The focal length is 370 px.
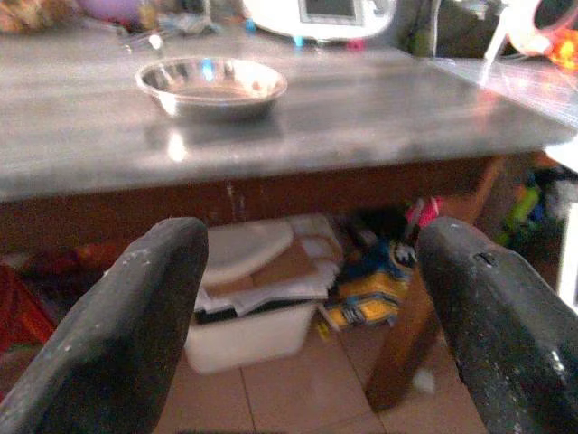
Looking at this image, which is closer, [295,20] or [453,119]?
[453,119]

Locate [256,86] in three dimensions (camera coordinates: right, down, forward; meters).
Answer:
(-0.037, -0.143, 0.410)

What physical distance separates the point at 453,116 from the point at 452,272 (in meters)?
0.397

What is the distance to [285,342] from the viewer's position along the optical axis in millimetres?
908

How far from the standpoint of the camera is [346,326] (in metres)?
1.022

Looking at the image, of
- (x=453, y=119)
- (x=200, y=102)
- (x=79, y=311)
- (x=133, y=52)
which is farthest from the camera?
(x=133, y=52)

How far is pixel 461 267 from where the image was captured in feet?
0.257

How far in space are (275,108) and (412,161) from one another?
0.161 meters

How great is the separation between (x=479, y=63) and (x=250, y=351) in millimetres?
797

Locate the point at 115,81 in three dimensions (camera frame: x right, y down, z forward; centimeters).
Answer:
(-21.5, -16.2, 44.6)

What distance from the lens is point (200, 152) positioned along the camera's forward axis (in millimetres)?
316

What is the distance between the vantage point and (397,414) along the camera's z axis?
85.1 centimetres

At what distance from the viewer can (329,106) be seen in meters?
0.429

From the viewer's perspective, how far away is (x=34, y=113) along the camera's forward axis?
364 mm

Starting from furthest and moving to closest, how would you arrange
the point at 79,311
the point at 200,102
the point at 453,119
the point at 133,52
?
the point at 133,52, the point at 453,119, the point at 200,102, the point at 79,311

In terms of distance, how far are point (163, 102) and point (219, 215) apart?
0.391 ft

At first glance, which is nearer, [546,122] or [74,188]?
[74,188]

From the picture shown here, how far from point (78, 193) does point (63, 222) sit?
3.8 cm

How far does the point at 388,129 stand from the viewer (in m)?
0.382

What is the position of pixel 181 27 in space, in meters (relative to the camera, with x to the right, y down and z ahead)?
(-0.198, -0.341, 0.667)

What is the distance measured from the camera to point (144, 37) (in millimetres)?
643

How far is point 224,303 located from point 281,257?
171 mm

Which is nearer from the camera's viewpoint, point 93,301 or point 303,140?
point 93,301
